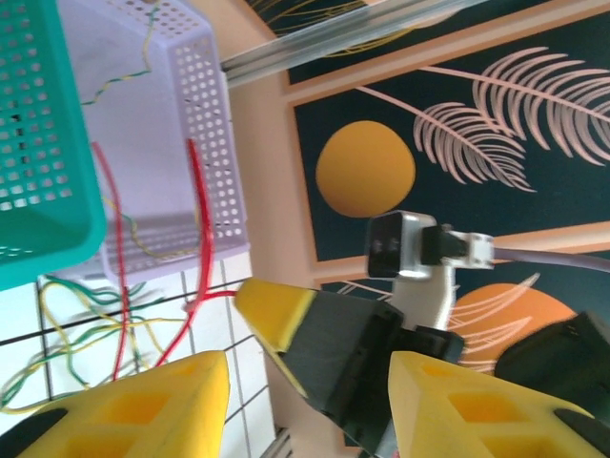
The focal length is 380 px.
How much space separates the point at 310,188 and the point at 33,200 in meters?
0.494

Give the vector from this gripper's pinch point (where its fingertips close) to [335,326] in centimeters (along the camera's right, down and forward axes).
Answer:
(1.5, 1.2, 9.0)

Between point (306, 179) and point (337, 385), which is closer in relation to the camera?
point (337, 385)

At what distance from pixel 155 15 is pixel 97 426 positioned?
549mm

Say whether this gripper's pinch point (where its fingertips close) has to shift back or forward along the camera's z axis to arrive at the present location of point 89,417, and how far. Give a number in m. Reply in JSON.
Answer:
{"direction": "back", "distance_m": 0.031}

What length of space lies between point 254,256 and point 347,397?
23.28 inches

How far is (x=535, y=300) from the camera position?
1.928ft

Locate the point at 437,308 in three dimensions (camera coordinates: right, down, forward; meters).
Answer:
(0.076, 0.044, 0.214)

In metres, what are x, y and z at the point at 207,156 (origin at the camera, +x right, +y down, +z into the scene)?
(-0.142, -0.111, 0.558)

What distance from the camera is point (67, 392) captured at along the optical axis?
0.351 m

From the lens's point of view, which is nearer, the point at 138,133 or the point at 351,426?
the point at 351,426

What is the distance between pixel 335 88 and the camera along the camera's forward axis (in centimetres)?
71.0

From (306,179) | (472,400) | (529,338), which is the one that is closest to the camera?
(472,400)

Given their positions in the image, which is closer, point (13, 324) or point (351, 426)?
point (351, 426)

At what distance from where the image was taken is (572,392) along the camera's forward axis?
18.3cm

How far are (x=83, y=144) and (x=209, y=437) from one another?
27.7 centimetres

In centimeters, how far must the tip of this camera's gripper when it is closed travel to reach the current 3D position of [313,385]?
9.3

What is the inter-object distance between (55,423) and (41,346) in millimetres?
344

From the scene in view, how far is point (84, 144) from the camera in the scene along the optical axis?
287 millimetres

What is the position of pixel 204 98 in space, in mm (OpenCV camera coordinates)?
(-145, -194, 552)

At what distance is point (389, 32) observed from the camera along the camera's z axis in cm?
66.6

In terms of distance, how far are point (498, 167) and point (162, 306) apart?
0.552 meters

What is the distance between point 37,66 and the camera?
280 mm

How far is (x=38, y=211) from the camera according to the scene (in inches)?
11.44

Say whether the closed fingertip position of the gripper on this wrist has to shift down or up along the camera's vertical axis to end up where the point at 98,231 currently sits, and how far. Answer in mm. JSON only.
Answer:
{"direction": "up", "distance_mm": 34}

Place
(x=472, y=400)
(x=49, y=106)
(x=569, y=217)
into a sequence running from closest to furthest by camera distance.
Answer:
(x=472, y=400) → (x=49, y=106) → (x=569, y=217)

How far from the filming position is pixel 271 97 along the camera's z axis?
755 millimetres
